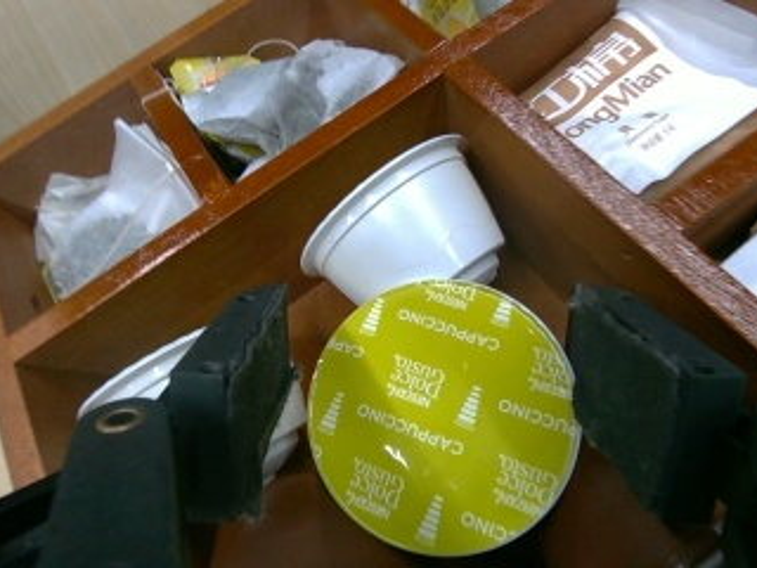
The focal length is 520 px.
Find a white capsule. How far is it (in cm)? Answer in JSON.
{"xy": [410, 223], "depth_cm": 11.3}
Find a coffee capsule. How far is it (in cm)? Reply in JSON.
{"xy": [445, 415], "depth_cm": 10.0}
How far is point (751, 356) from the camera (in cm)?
8.6
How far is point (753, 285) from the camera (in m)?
0.098
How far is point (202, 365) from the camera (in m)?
0.068
